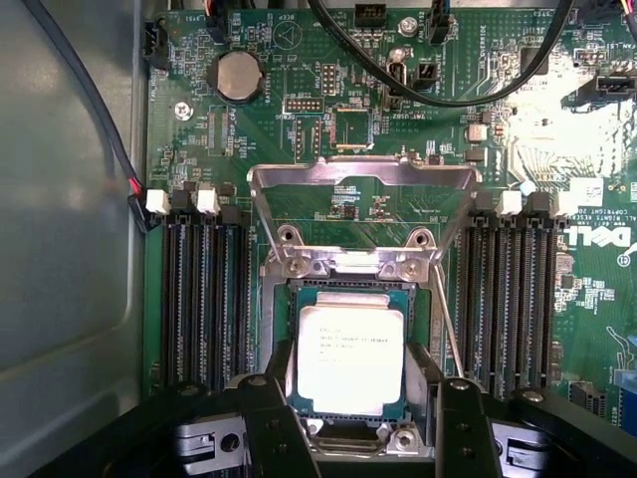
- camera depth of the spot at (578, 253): 0.16 m
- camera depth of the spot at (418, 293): 0.16 m
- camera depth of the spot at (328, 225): 0.17 m
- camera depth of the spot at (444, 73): 0.16 m
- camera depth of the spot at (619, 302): 0.16 m
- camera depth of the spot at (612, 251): 0.16 m
